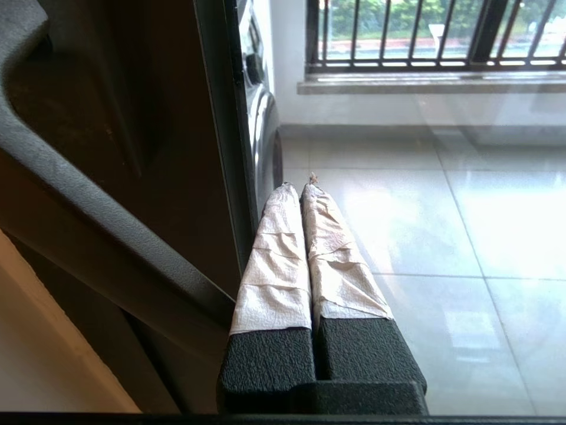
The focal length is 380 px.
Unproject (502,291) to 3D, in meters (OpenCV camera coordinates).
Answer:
(0.743, 0.268, 1.313)

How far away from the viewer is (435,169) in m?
1.760

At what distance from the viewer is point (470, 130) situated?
1942mm

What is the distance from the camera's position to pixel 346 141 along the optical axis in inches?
75.49

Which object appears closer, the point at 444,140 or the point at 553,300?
the point at 553,300

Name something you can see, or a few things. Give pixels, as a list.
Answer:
- black bar handle (64, 177)

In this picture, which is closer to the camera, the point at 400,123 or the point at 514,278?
the point at 514,278

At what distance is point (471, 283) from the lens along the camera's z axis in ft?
4.383

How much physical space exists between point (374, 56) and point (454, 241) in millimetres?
988

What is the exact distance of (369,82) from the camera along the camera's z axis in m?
1.806

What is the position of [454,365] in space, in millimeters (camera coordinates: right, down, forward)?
(504, 452, 1129)

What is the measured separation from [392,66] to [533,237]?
0.995 metres

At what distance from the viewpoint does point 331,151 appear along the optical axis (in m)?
1.866

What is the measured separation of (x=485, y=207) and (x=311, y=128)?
891 mm

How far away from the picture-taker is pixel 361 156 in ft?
6.028

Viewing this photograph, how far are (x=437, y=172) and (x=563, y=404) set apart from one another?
38.98 inches

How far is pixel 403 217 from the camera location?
61.49 inches

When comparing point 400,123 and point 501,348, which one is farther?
point 400,123
